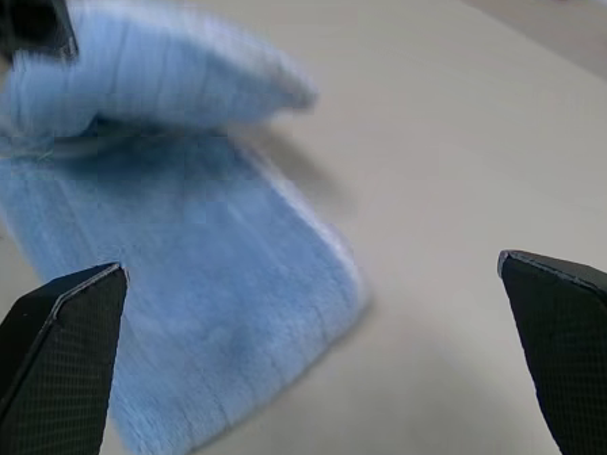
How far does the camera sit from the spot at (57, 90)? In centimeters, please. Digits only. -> 17.4
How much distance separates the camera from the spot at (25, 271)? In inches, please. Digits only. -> 8.2
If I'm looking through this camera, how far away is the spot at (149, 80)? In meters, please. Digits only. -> 0.181
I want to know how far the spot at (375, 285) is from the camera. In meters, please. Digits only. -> 0.241
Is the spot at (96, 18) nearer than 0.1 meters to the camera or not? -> No.
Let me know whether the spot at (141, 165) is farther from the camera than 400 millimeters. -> No.
